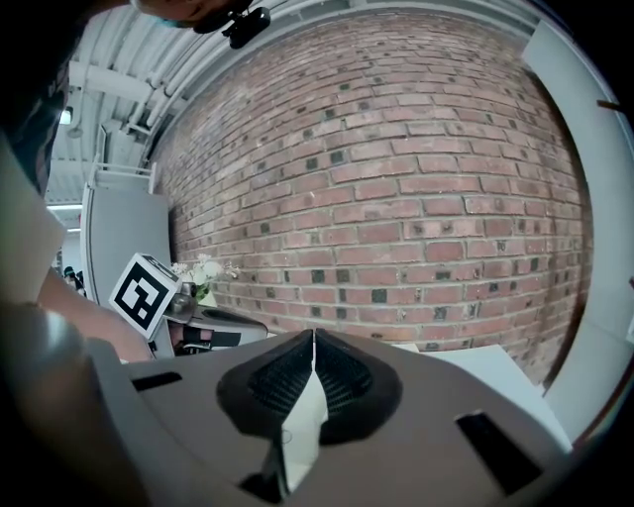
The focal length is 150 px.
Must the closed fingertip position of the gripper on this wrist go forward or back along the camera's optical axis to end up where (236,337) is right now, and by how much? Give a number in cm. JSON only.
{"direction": "forward", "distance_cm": 4.7}

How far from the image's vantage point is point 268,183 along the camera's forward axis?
476mm

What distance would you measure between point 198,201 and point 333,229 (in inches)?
29.17

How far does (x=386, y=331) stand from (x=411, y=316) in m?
0.082

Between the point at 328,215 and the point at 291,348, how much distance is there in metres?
0.379

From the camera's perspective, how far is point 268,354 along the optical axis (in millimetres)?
68

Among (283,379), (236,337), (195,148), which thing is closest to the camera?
(283,379)

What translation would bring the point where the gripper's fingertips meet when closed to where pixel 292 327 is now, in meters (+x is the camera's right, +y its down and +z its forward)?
(-0.077, 0.206, 0.391)

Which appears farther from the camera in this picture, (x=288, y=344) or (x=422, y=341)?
(x=422, y=341)

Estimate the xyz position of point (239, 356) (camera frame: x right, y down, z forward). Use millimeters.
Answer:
(-39, 53, 63)

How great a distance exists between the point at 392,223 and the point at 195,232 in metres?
0.908

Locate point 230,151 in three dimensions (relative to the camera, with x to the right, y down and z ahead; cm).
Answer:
(-38.5, -46.5, 53.8)

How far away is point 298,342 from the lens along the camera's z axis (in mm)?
87

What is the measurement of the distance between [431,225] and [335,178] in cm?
28.6

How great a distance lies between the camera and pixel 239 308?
593 millimetres

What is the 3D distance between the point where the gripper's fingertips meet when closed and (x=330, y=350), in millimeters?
28

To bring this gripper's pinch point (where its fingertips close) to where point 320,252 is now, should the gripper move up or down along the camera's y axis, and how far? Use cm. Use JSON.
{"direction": "up", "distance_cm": 6.0}

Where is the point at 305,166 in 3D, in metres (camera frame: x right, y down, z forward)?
(-0.033, -0.272, 0.425)

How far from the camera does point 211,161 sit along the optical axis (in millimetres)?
592

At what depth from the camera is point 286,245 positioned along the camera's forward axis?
1.553ft

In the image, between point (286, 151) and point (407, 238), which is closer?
point (407, 238)

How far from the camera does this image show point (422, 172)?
312 millimetres

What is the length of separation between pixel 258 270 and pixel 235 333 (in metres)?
0.396

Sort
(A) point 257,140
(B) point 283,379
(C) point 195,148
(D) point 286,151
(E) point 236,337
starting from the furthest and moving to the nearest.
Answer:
(C) point 195,148 → (A) point 257,140 → (D) point 286,151 → (E) point 236,337 → (B) point 283,379

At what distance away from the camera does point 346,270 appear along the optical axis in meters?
0.413

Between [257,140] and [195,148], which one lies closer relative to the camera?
[257,140]

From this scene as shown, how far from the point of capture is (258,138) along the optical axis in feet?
1.571
